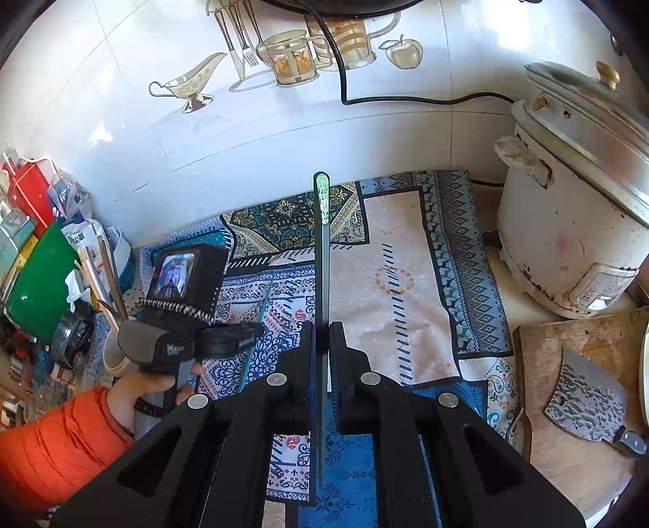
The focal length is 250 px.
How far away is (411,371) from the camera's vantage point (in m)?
0.250

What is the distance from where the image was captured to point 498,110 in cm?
23.5

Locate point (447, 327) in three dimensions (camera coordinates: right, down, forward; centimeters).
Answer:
(15.4, 6.9, 26.1)

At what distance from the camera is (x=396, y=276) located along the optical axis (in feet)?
1.076

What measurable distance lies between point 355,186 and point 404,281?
0.162m

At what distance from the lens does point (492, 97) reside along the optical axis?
22.3 centimetres

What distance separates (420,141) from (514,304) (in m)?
0.261

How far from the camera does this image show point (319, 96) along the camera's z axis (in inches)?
10.56

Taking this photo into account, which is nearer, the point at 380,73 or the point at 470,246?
the point at 380,73

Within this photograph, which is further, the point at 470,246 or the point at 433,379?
the point at 470,246

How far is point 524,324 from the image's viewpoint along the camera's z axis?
233mm

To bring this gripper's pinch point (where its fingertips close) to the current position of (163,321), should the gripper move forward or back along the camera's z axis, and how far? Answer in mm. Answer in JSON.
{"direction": "forward", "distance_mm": 46}

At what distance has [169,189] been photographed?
391 mm

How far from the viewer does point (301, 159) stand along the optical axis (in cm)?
34.7

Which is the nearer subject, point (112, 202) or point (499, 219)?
point (499, 219)

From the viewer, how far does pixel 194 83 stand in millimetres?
242

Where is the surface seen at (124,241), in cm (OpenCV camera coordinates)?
(-44.6, -6.3, 45.2)

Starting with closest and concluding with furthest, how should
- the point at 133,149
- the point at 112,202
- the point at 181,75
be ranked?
the point at 181,75
the point at 133,149
the point at 112,202

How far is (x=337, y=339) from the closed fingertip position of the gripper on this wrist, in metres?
0.027

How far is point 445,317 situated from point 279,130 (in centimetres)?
32.8

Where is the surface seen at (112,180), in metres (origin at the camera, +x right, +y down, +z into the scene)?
(-0.416, -0.179, 0.359)

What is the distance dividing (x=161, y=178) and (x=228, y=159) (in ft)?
0.481

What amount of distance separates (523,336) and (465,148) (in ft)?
0.904

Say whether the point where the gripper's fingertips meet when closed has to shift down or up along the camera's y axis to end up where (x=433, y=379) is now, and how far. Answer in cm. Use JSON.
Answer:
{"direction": "down", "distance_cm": 8.5}

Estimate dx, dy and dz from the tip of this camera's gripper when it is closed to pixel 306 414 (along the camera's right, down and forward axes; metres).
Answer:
(-0.004, 0.008, -0.062)

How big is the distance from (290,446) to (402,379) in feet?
0.486

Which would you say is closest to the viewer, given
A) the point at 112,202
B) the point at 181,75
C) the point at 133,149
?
the point at 181,75
